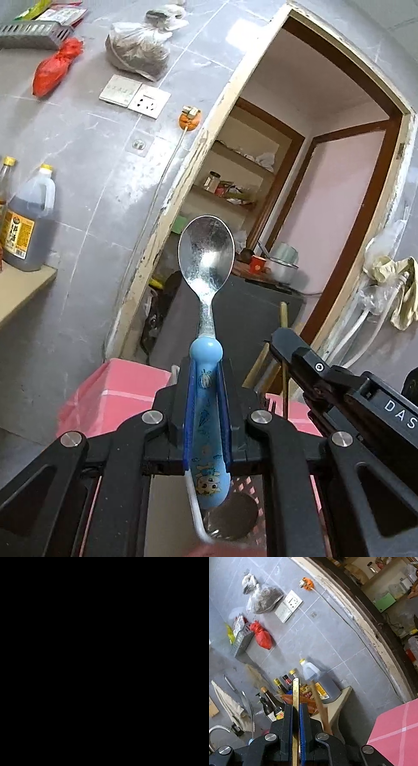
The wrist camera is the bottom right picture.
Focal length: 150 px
Input: Need depth of the thin gold-coloured utensil handle at pixel (295,693) from the camera. Use cm. Answer in a sentence.
Output: From the viewpoint of this photo, the thin gold-coloured utensil handle at pixel (295,693) is 11.9 centimeters away.
Input: Determine whether pixel (323,737) is positioned at a distance of less than 5 centimeters from the camera. Yes or no?
Output: no
Input: what depth is pixel (351,668) at
Use cm. Answer in a sentence.
Output: The depth of pixel (351,668) is 68.3 centimeters.
Input: Estimate depth: pixel (312,586). Use cm. Answer in a sentence.
Output: In camera coordinates, pixel (312,586) has a depth of 60.6 centimeters.
Input: I'd like the distance from the camera to pixel (399,601). Use cm. Answer in a sentence.
Output: The range from the camera to pixel (399,601) is 145.4 centimeters.
Input: Give me the range from the camera to pixel (326,571). Use cm. Answer in a sentence.
Output: Seen from the camera, pixel (326,571) lies at a depth of 61.1 centimeters.
Input: Measure the thin gold-coloured utensil handle at pixel (295,693) to pixel (399,601), straight line. Use cm. Answer in a sentence.
Output: Taking depth into account, the thin gold-coloured utensil handle at pixel (295,693) and pixel (399,601) are 186.4 centimeters apart.
